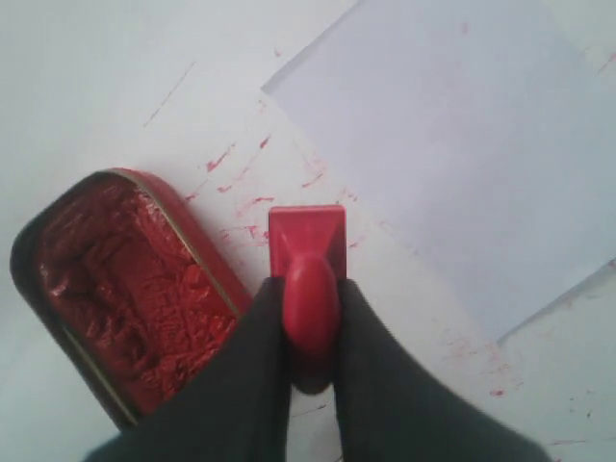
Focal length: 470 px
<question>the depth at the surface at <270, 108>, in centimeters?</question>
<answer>21.1 centimeters.</answer>
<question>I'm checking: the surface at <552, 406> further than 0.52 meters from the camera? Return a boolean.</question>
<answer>False</answer>
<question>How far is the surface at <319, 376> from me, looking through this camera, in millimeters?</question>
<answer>100 millimeters.</answer>
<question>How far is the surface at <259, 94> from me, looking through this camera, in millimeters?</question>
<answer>211 millimeters.</answer>
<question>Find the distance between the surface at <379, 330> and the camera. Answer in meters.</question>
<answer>0.092 meters.</answer>
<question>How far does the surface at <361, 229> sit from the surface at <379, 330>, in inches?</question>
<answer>4.8 inches.</answer>
